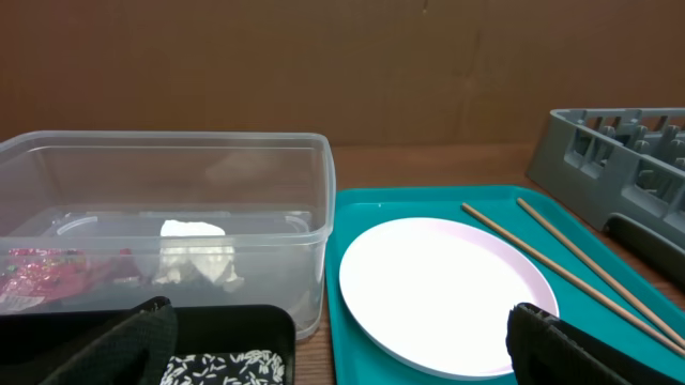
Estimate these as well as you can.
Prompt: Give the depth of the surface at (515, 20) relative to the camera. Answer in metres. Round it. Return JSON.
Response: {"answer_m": 0.55}

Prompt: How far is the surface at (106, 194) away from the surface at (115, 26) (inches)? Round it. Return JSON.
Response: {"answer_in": 10}

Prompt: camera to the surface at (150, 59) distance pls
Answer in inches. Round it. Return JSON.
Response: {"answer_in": 20}

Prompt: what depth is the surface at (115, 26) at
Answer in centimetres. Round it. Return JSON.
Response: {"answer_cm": 49}

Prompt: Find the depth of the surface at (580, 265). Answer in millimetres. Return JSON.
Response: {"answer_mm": 362}

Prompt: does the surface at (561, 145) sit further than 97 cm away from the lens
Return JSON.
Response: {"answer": false}

